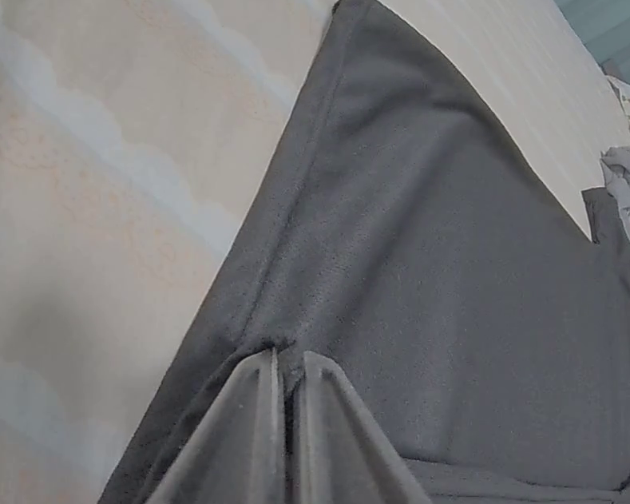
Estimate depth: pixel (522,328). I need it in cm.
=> Roughly 25.2 centimetres
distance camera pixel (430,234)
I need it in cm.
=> Roughly 21.6 centimetres
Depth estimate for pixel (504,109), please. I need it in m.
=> Roughly 0.351 metres
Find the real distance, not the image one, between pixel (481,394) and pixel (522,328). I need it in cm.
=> Roughly 6.7 centimetres
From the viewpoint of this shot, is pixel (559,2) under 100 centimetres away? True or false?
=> False
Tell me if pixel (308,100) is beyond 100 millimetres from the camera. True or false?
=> True
